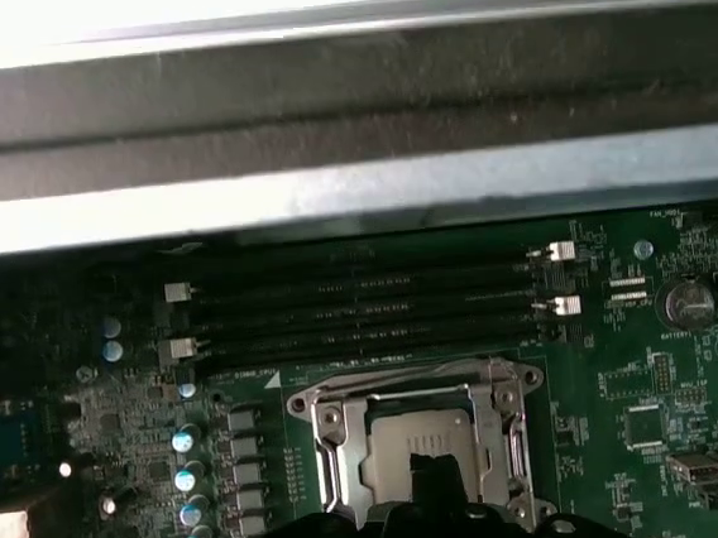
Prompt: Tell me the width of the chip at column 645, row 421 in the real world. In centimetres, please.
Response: 1.6 cm

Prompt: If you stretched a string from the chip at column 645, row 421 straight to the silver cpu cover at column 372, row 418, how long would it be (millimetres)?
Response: 113 mm

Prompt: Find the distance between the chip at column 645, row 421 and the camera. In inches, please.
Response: 8.1 in

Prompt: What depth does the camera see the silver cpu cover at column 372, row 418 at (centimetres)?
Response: 19.4 cm

